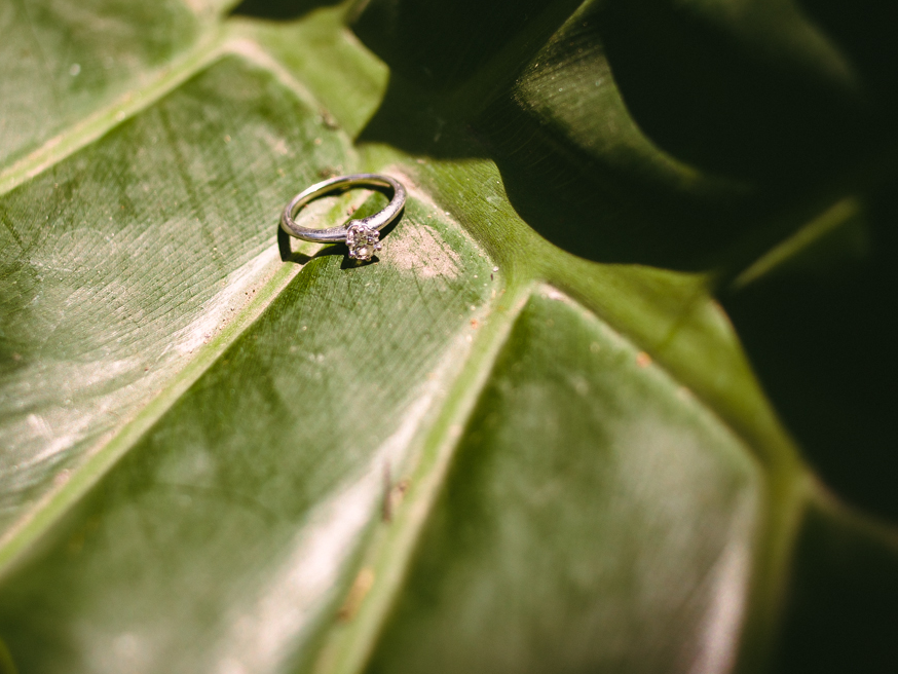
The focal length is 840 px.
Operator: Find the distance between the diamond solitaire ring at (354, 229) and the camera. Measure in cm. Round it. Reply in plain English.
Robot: Around 13 centimetres.
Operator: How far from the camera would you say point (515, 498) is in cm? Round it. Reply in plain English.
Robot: Looks like 11 centimetres.
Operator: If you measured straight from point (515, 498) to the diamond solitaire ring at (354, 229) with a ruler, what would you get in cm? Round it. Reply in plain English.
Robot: They're about 5 centimetres apart.
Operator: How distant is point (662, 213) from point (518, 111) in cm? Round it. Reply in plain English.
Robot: approx 3 centimetres
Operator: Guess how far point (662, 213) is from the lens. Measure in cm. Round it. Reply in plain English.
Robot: 13 centimetres, roughly.
